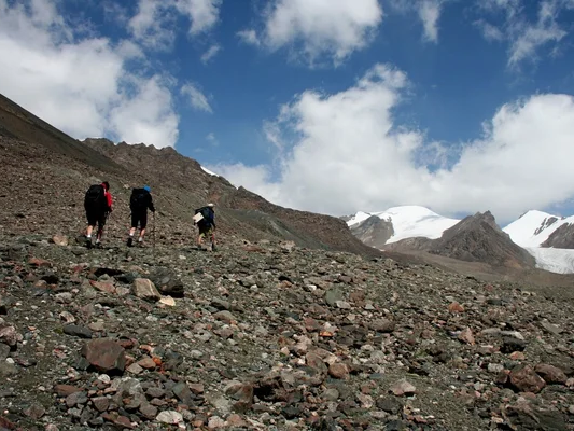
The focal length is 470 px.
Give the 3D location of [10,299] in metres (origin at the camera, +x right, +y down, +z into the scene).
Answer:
(-4.04, 1.22, 6.99)

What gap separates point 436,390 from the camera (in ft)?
24.7

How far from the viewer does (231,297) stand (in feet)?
32.2

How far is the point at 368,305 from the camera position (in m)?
11.1

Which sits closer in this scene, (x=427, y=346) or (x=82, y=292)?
(x=82, y=292)

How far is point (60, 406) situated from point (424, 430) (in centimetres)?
447

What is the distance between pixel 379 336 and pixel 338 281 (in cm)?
306

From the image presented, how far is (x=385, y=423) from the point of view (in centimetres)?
625

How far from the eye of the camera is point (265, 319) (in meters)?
9.18

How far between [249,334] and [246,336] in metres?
0.18

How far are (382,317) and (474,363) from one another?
2.29m

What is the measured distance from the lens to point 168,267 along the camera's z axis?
1094cm

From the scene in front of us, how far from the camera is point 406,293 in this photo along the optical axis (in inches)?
499

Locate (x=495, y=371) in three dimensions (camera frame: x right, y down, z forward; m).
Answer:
(3.78, 2.82, 8.45)

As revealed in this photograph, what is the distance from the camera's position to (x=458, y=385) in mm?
7885

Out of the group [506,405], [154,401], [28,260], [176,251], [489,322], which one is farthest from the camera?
[176,251]

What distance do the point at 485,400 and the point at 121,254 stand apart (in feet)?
27.5

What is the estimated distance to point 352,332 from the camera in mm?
9416

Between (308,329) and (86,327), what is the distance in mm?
4053

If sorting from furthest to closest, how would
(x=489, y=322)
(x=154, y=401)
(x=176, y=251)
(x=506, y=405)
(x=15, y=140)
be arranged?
(x=15, y=140)
(x=176, y=251)
(x=489, y=322)
(x=506, y=405)
(x=154, y=401)

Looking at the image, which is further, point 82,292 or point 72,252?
point 72,252

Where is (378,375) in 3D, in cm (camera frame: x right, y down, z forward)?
(150, 262, 768)

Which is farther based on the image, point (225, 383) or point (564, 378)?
point (564, 378)
